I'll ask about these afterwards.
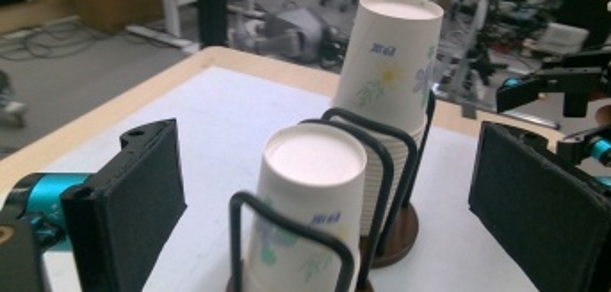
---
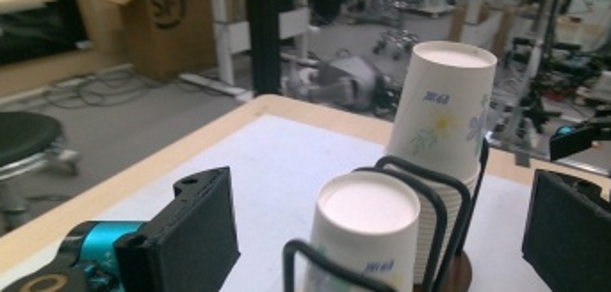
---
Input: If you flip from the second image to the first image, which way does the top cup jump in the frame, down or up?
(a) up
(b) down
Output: (a)
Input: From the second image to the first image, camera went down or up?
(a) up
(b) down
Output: (b)
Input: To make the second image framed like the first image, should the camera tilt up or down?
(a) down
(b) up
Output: (a)
